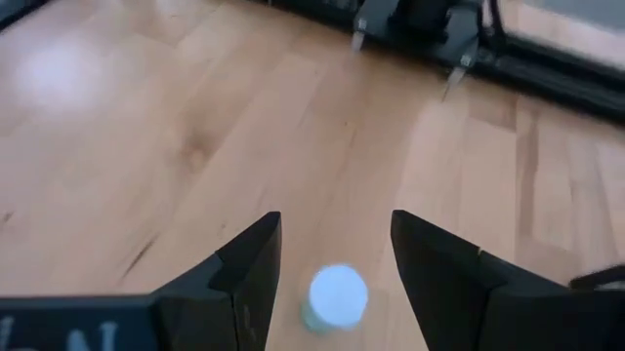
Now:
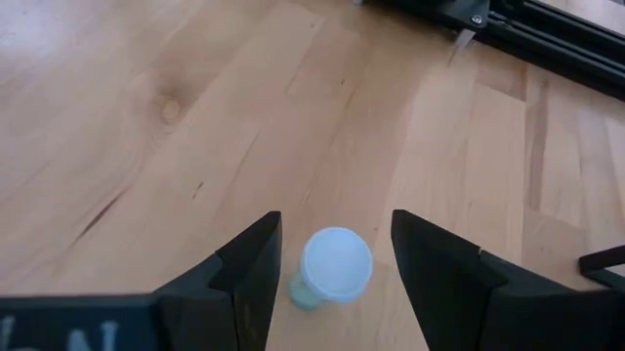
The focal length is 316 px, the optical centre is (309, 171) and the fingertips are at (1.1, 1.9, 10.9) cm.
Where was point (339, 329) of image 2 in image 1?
out of view
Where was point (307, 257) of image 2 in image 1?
[312, 291]
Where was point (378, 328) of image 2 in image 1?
[381, 349]
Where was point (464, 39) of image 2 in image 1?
[456, 76]
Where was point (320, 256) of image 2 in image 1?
[324, 290]
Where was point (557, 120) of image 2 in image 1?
[547, 147]
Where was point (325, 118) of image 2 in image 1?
[330, 159]
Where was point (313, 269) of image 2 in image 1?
[318, 301]
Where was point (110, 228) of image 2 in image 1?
[149, 266]
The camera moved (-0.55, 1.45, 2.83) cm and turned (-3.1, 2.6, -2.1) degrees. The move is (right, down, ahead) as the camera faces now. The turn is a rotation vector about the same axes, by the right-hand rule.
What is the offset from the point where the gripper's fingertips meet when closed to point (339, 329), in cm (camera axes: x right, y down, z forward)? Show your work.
Match in image 1: out of view, so can't triangulate
Estimated depth ≈ 16.1 cm
Right of the camera = (x - centre x) · depth / focal length = (339 - 309) · 16.1 / 316 = 1.5 cm
Down from the camera = (y - centre y) · depth / focal length = (329 - 171) · 16.1 / 316 = 8.1 cm
From the fingertips = (right, down, depth) - fingertips = (1.5, 8.1, 16.1) - (1.1, 1.9, 10.9) = (0.4, 6.2, 5.2) cm
Is that point where the fingertips would close? no
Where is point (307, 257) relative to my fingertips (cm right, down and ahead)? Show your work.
Match in image 1: (312, 291)
Lens distortion: small
With the camera's turn undone = (312, 291) rotated by (3.1, -2.6, 2.1) degrees = (294, 272)
Parallax in y = 272 - 257 = 15 px
Pixels from centre = 272 - 171 = 101 px
Depth = (focal length · move down - pixels from centre · move ahead) / parallax = (316 · 1.45 - 101 · 2.83) / 15 = (458.2 - 285.83) / 15 = 172.37 / 15 = 11.5 cm
Right of the camera = (x - centre x) · depth / focal length = (307 - 309) · 11.5 / 316 = -0.1 cm
Down from the camera = (y - centre y) · depth / focal length = (257 - 171) · 11.5 / 316 = 3.1 cm
From the fingertips = (right, down, depth) - fingertips = (-0.1, 3.1, 11.5) - (1.1, 1.9, 10.9) = (-1.2, 1.2, 0.6) cm
Is that point where the fingertips would close? maybe
